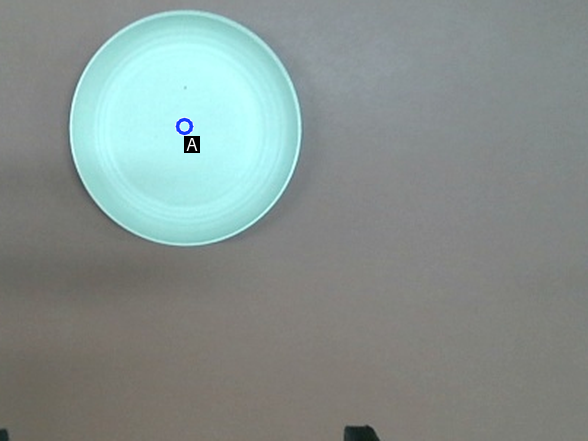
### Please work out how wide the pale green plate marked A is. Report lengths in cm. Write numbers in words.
twenty-three centimetres

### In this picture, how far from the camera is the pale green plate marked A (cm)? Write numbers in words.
fifty-seven centimetres

